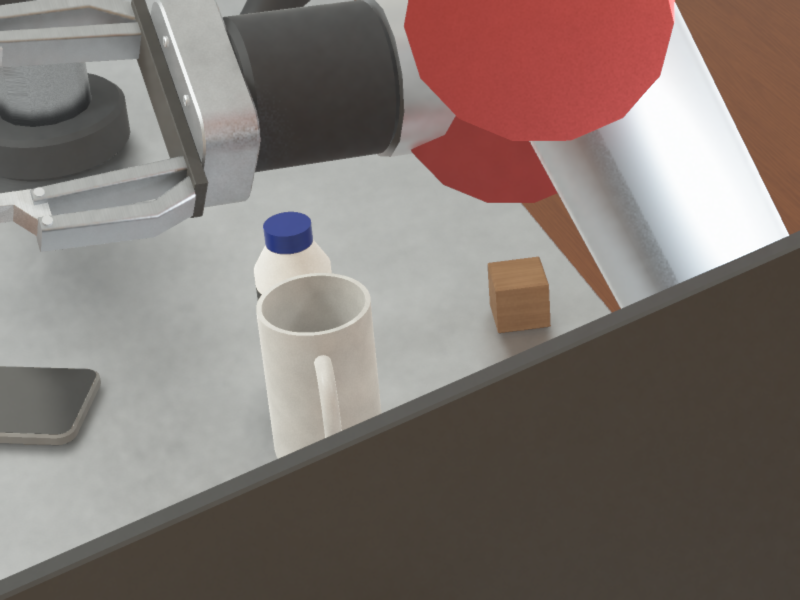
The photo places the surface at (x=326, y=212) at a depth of 1.5 metres.
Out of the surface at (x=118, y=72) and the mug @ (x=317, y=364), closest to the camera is the mug @ (x=317, y=364).
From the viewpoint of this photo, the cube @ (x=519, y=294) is 1.3 metres away.
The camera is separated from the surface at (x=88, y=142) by 1.6 metres.
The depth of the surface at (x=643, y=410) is 0.7 metres.
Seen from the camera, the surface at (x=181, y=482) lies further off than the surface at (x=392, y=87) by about 0.3 metres.
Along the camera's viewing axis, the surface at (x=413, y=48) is 0.8 metres out.
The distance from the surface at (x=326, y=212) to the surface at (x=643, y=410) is 0.8 metres.
